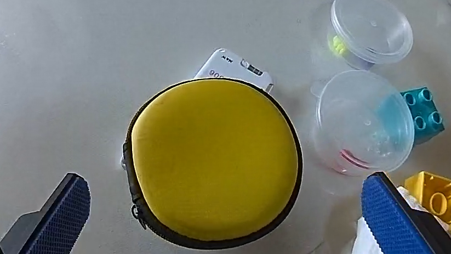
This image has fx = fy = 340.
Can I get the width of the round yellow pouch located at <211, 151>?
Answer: approx. 75 millimeters
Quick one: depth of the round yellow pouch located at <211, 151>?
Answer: approx. 136 millimeters
